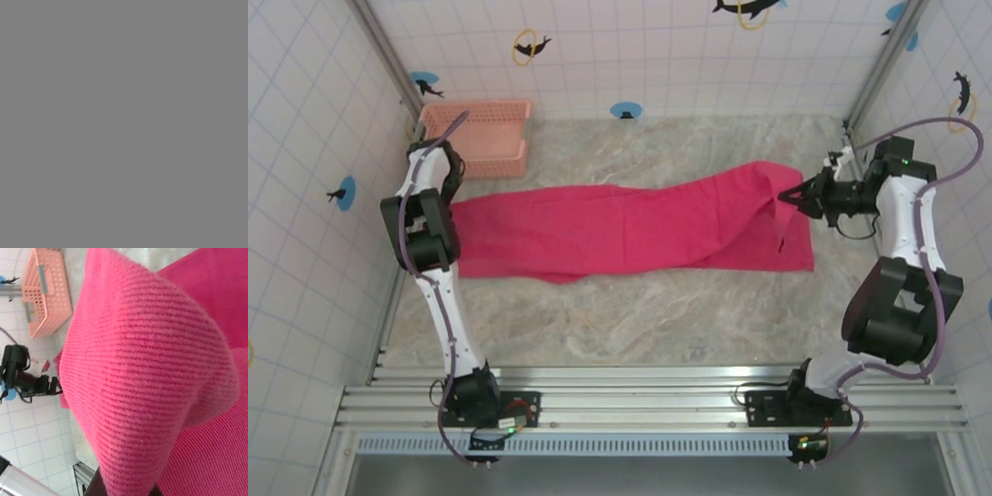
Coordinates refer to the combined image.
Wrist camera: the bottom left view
Input: what depth is the long pants located at 150,352 at
(Unit: inches)
Output: Approximately 2.7 in.
Input: whether the basket located at 49,281 is farther from the viewer than pixel 246,426
Answer yes or no.
Output: Yes.
Input: What's the z-distance of pixel 173,281 from the camera in inches?
Output: Roughly 13.6 in from the viewpoint.
Input: Pixel 56,319 or pixel 39,306: which one is farther away from the camera?
Output: Pixel 39,306 is farther.
Input: What's the z-distance of pixel 38,428 from the camera in inches?
Output: About 35.9 in from the camera.
Input: Range to pixel 66,485 in inches?
Output: It's 37.2 in away.
Input: Say how far the long pants located at 150,352 is from the basket located at 49,281. (Unit: inches)
Output: My estimate is 26.8 in.
